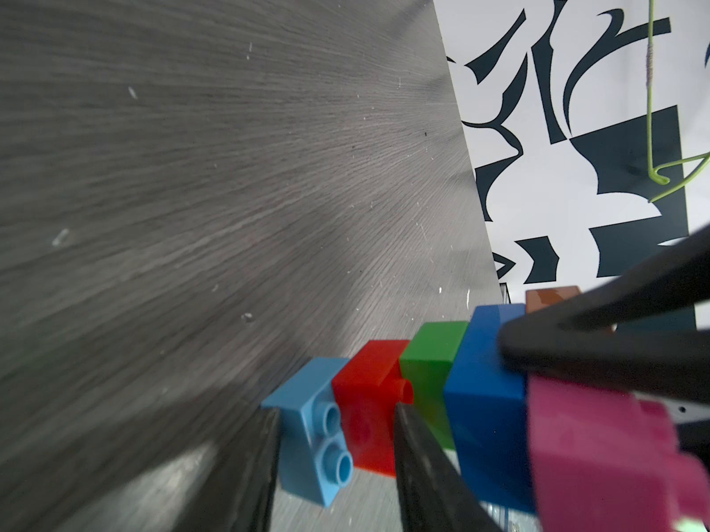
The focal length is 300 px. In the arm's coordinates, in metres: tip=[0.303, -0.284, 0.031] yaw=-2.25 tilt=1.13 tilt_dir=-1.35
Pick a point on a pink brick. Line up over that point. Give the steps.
Pink brick: at (613, 477)
Spot straight below the gripper: (326, 426)
Gap right in the picture ≈ -0.010 m (as if seen from straight overhead; perspective puts the point's pixel right of the landing spot)
Gap up in the picture ≈ 0.001 m
Picture right, in the arm's axes = (cos(yaw), sin(yaw)) = (cos(-2.25), sin(-2.25)) = (-0.628, -0.778)
Picture up, in the arm's axes = (-sin(yaw), cos(yaw)) = (0.778, -0.628)
Move = gap right · picture right + gap up · picture up = -0.010 · (-0.628, -0.778) + 0.001 · (0.778, -0.628) = (0.007, 0.007) m
Goal = tip + move = (0.303, -0.284) + (0.007, 0.007) = (0.310, -0.277) m
Length of the move = √(0.007² + 0.007²) = 0.010 m
Already lined up (within 0.02 m)? 0.010 < 0.02, so yes
